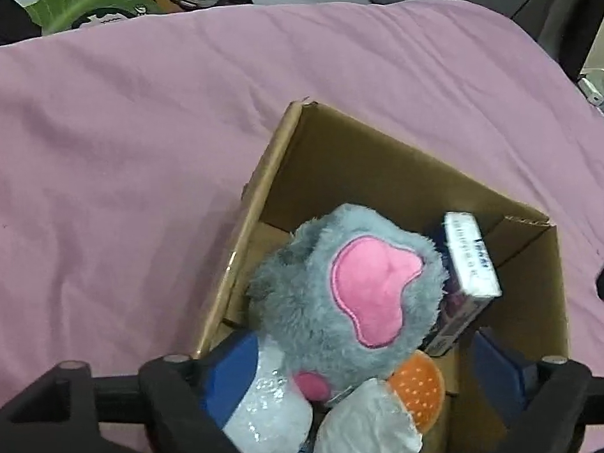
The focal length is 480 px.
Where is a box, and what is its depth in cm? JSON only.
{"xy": [472, 286], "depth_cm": 20.9}
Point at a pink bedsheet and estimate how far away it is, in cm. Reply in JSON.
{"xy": [50, 191], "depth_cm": 20.6}
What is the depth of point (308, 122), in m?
0.21
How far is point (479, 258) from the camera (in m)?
0.22
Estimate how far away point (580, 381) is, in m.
0.09
